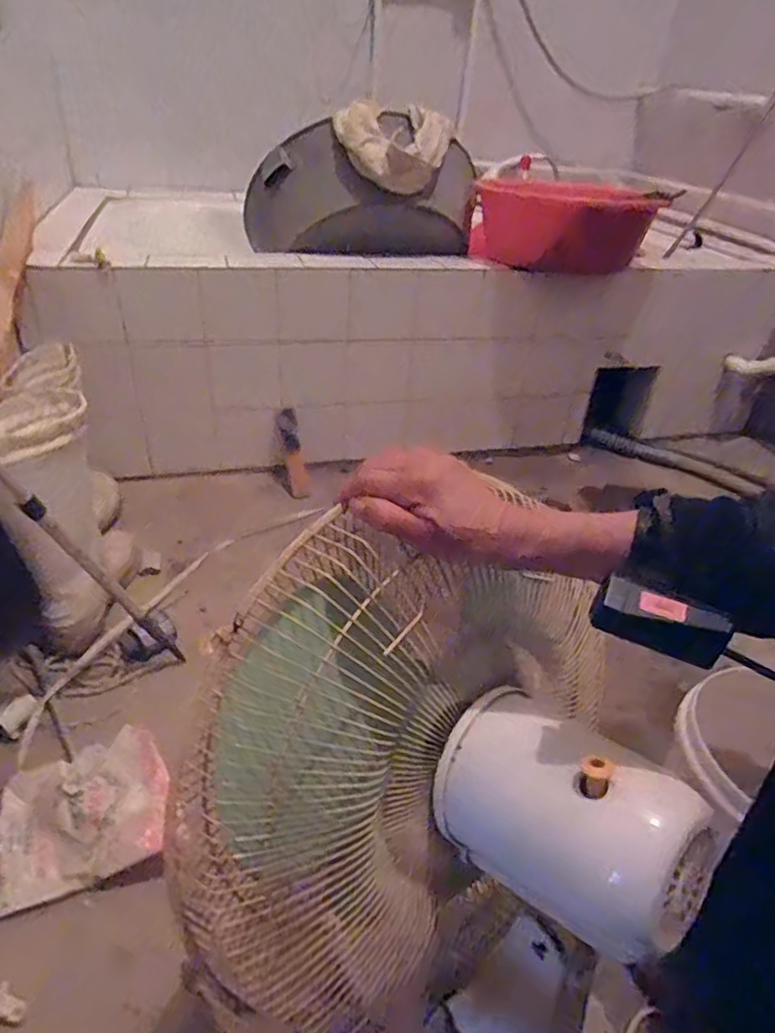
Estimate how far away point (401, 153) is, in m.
1.163
